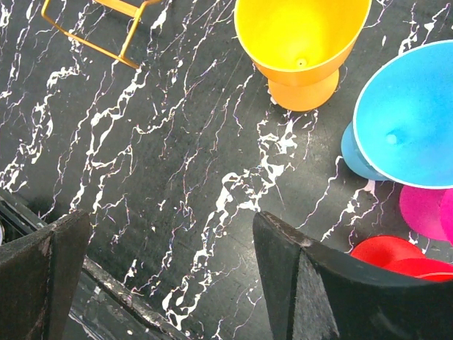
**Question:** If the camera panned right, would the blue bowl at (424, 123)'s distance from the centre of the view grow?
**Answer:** no

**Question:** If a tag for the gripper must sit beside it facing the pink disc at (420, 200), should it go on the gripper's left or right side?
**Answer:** right

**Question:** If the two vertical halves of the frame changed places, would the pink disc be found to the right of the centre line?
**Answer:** no

